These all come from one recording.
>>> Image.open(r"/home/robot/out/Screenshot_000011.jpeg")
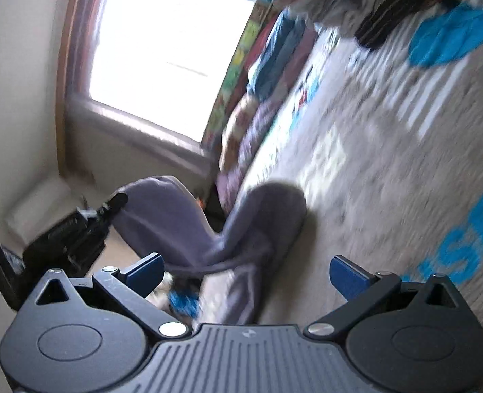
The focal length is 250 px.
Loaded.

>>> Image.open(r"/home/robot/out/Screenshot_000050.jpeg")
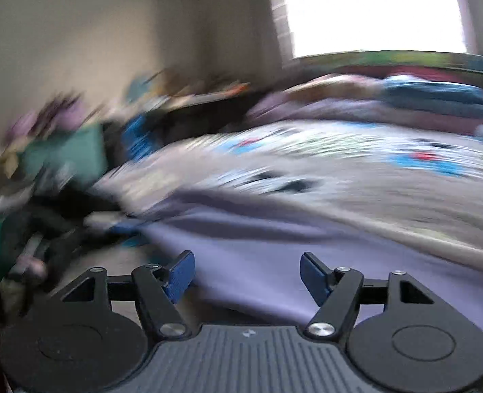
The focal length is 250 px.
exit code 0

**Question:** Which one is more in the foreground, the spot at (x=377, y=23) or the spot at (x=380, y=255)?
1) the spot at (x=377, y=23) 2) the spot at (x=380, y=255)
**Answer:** 2)

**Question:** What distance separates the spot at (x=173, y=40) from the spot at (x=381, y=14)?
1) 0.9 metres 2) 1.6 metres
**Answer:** 2)

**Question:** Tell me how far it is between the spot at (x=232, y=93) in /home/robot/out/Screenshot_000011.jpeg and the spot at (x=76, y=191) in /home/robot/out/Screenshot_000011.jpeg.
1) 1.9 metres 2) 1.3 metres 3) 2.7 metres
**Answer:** 1)

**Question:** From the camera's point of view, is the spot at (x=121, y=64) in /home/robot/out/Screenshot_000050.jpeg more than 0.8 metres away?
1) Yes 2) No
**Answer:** 1)

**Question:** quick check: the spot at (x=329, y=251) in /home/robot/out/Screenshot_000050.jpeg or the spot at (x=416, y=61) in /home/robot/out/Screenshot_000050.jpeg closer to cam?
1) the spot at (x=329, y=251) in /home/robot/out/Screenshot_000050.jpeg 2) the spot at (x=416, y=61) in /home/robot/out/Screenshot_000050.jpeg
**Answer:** 1)

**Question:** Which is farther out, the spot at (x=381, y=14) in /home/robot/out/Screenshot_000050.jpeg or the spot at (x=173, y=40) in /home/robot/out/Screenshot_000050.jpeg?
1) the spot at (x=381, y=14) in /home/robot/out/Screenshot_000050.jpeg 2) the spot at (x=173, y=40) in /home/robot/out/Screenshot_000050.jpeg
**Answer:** 2)

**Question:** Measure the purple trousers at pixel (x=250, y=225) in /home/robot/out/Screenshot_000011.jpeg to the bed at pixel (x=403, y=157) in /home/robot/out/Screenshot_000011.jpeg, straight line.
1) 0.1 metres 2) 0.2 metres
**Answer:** 2)

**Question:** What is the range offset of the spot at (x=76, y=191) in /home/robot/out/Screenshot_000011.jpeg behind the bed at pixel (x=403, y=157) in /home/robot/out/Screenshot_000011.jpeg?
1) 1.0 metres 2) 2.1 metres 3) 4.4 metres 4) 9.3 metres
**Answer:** 2)

